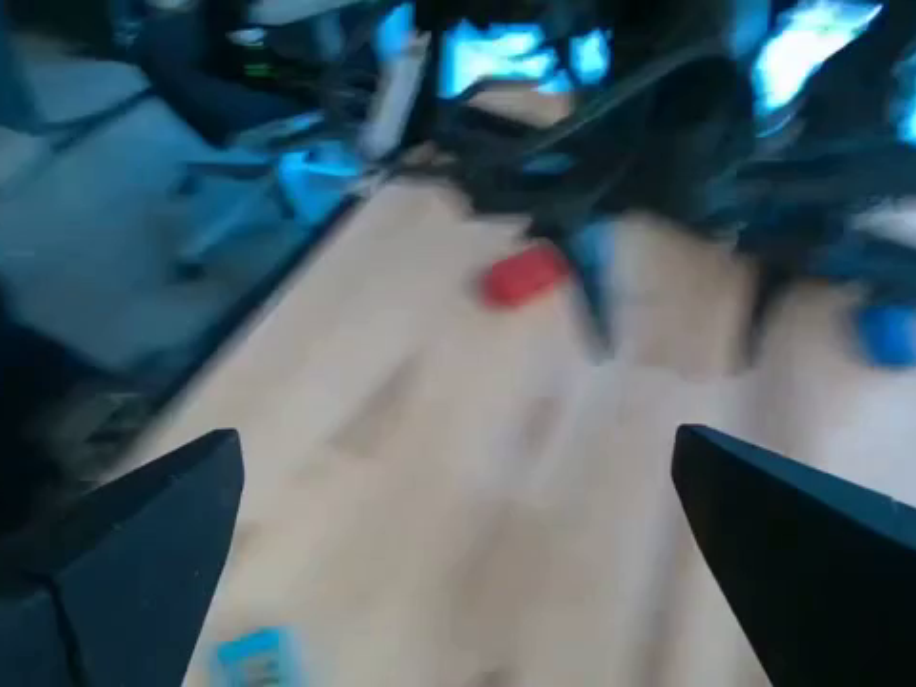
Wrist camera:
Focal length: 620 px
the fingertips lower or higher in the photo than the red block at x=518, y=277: lower
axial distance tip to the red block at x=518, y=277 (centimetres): 37.7
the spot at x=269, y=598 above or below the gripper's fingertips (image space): below
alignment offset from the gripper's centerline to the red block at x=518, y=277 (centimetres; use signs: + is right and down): [+7.0, +6.7]
